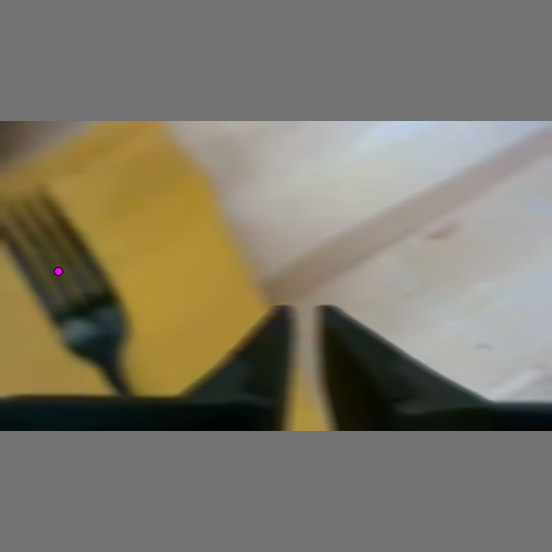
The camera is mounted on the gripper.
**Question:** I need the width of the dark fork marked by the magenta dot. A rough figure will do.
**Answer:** 1in.

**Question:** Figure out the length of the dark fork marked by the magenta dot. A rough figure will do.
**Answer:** 3in.

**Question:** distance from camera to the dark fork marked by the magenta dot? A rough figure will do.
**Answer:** 6in.

